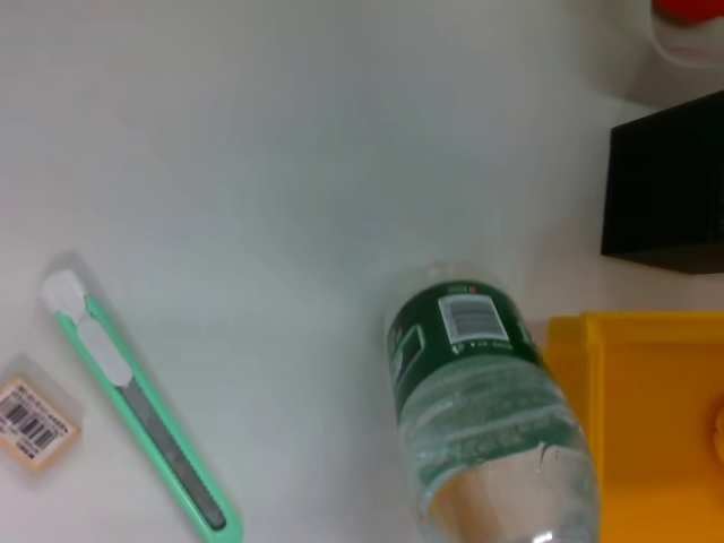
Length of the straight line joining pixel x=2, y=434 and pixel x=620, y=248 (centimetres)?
~29.3cm
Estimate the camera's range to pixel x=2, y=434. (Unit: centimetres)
~24.4cm
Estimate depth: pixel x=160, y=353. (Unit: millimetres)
~276mm
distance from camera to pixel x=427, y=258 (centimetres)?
~32.8cm
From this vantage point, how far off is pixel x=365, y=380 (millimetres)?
~312mm
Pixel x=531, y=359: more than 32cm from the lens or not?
no
